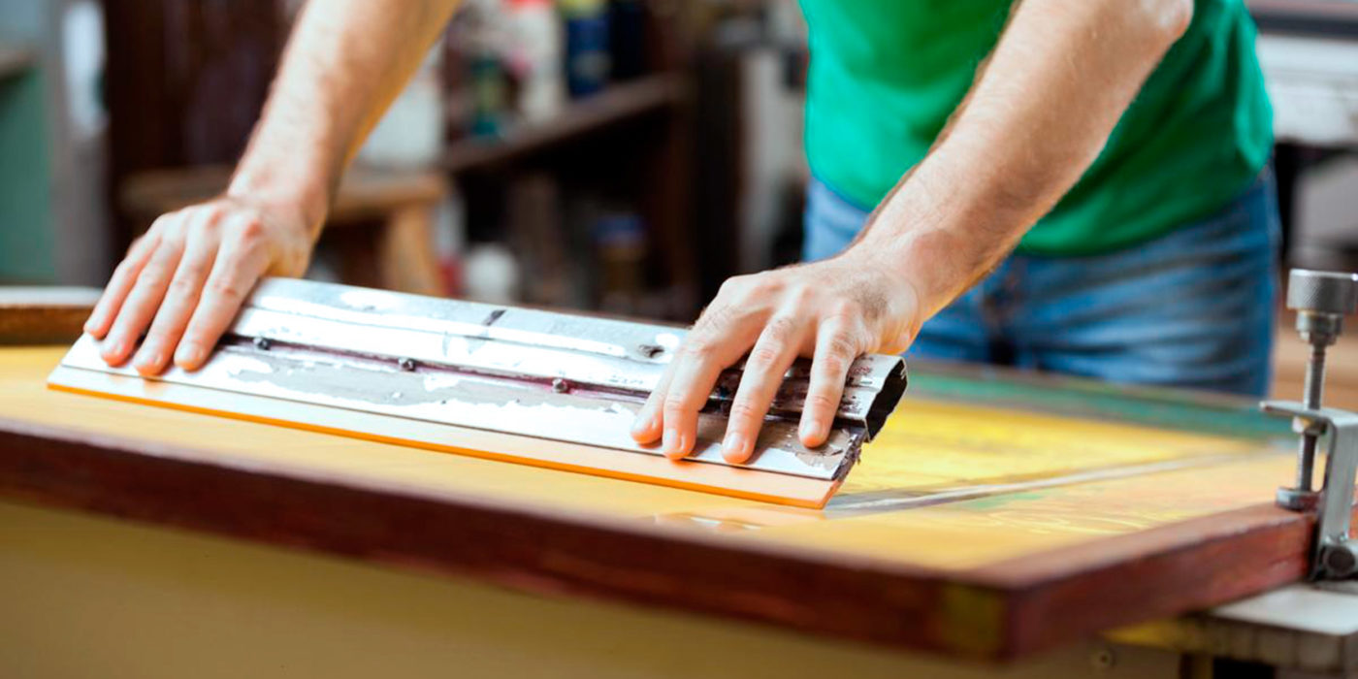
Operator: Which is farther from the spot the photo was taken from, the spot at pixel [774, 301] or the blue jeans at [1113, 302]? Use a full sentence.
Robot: Between the blue jeans at [1113, 302] and the spot at pixel [774, 301], the one that lies farther from the camera is the blue jeans at [1113, 302].
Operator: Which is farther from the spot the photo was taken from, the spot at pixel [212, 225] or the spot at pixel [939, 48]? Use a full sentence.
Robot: Between the spot at pixel [939, 48] and the spot at pixel [212, 225], the one that lies farther from the camera is the spot at pixel [939, 48].
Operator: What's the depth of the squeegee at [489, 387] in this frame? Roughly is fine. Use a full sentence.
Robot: From the viewpoint of this photo, the squeegee at [489, 387] is 1.4 m away.
